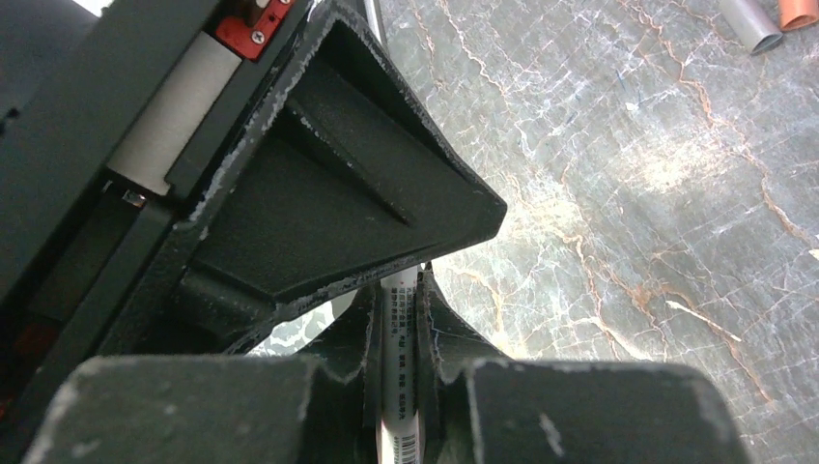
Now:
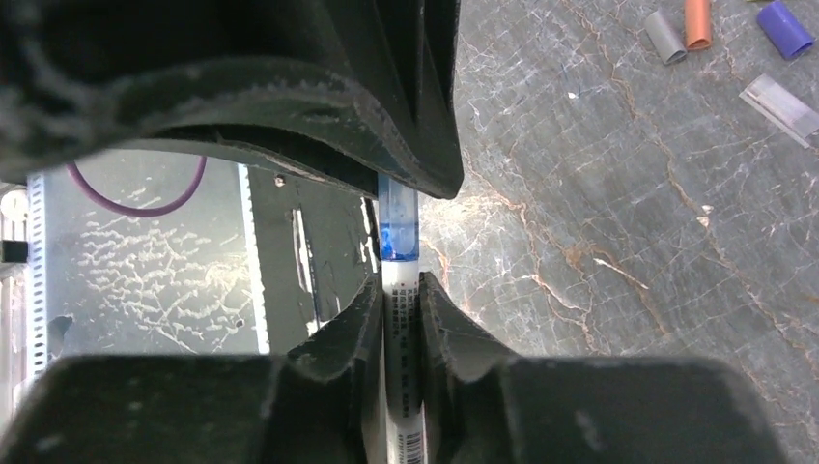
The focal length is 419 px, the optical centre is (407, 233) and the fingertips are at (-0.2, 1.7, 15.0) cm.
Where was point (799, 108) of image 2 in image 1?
out of view
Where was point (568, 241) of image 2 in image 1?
[633, 279]
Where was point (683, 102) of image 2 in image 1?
[781, 100]
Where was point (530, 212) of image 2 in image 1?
[588, 245]
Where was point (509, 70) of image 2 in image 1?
[556, 84]
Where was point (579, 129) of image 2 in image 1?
[642, 145]
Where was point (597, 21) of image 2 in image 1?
[658, 13]
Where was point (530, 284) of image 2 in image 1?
[591, 328]
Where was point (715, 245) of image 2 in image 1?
out of view
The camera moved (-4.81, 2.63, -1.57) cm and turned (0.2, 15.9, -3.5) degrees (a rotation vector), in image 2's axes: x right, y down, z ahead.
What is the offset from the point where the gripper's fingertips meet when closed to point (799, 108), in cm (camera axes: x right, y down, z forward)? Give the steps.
In image 1: out of view, so can't triangulate
Depth by eye: about 21.8 cm
Right of the camera: about 20.6 cm
Down from the camera: about -6.6 cm
From the fingertips = (right, down, depth) - fingertips = (20.6, -6.6, 21.8) - (-0.2, 1.7, 15.0) = (20.8, -8.3, 6.8) cm
Would the fingertips close on that exact spot? no
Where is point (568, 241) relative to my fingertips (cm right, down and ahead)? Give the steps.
In image 1: (633, 279)
Lens distortion: small
Corrected for the turn = (633, 279) rotated by (-0.2, -15.9, 3.5) degrees = (497, 285)
Parallax in x = 497 - 568 = -71 px
Pixels from centre = 497 - 407 = 90 px
Depth = (focal length * move right - pixels from centre * move ahead) / parallax = (419 * (-4.81) - 90 * (-1.57)) / (-71) = (-2015.39 - (-141.3)) / (-71) = -1874.09 / (-71) = 26.4 cm
Right of the camera = (x - centre x) * depth / focal length = (568 - 407) * 26.4 / 419 = 10.1 cm
Down from the camera = (y - centre y) * depth / focal length = (241 - 233) * 26.4 / 419 = 0.5 cm
From the fingertips = (right, down, depth) - fingertips = (10.1, 0.5, 26.4) - (-0.2, 1.7, 15.0) = (10.3, -1.2, 11.4) cm
Would the fingertips close on that exact spot? no
